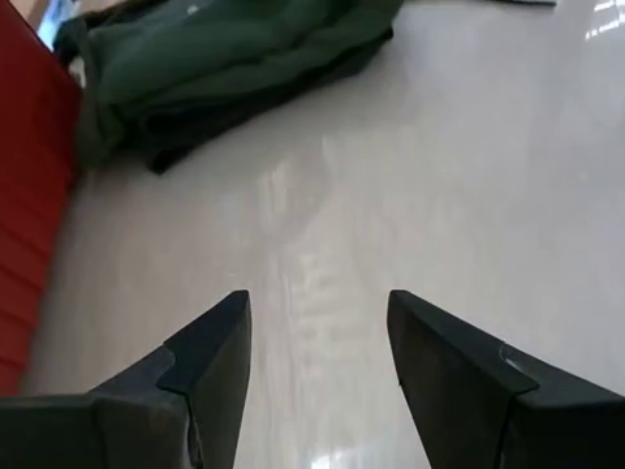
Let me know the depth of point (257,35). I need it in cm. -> 37.6 cm
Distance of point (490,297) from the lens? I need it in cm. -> 26.8 cm
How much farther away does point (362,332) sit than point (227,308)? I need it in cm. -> 18.3 cm
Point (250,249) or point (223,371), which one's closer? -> point (223,371)
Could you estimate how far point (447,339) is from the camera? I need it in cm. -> 7.7 cm
